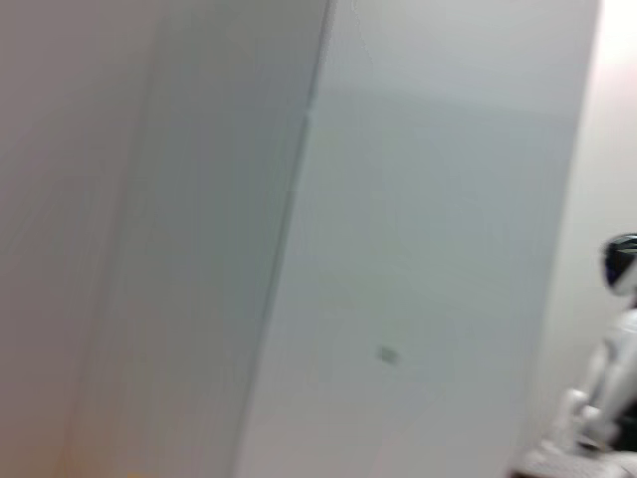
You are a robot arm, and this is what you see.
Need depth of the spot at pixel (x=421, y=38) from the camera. ~92.7 cm
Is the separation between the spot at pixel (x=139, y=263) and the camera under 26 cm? no
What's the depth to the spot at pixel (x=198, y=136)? ~68.5 cm
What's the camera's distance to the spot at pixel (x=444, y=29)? ~91.8 cm
